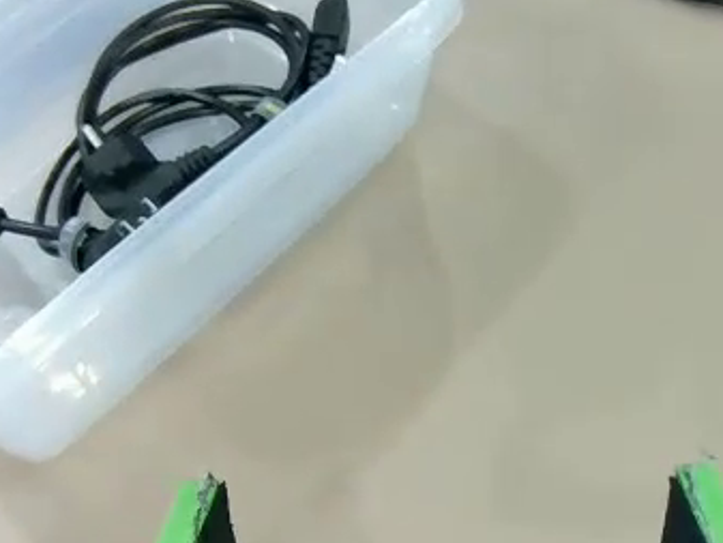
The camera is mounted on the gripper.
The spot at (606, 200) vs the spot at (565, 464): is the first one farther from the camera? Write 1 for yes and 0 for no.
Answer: 1
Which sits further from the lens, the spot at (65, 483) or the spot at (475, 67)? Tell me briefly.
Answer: The spot at (475, 67) lies farther out.
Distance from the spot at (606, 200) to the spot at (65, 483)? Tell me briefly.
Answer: roughly 32.6 centimeters
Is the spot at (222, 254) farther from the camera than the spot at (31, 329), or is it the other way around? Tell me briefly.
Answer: The spot at (222, 254) lies farther out.
